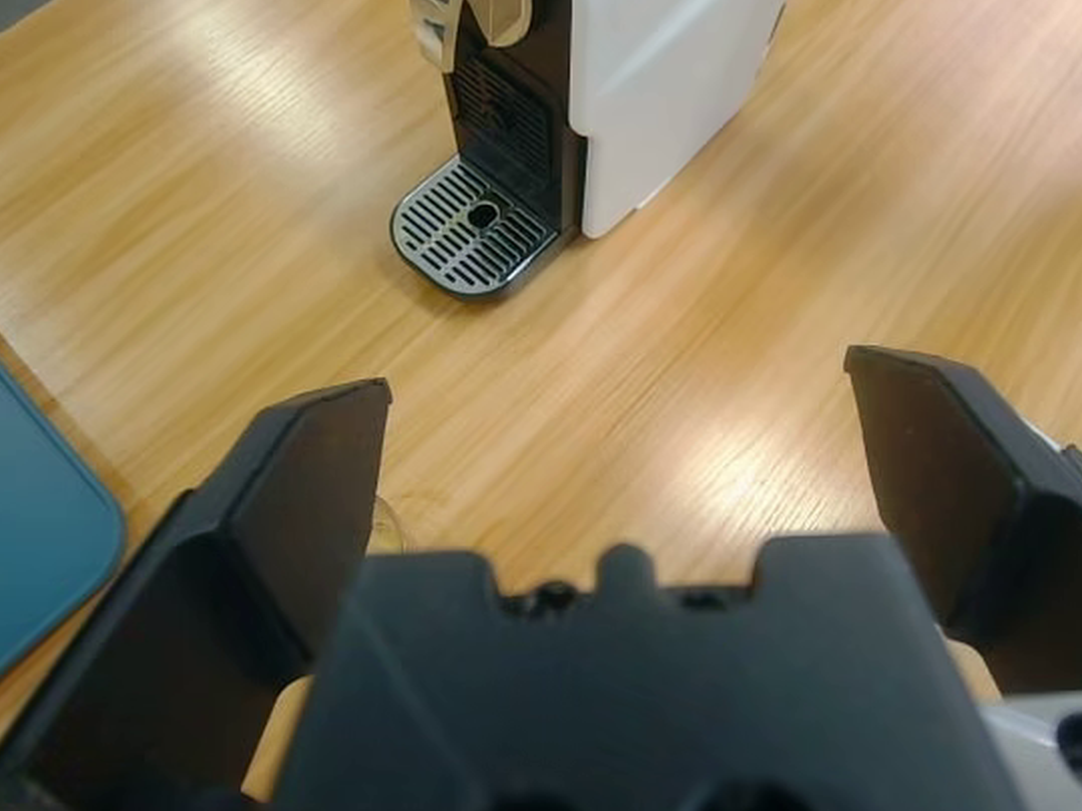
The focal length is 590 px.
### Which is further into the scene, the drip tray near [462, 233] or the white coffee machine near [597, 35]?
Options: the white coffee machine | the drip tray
the drip tray

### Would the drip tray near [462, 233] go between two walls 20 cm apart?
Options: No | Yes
Yes

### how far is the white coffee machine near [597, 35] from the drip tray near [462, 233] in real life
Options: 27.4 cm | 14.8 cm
14.8 cm

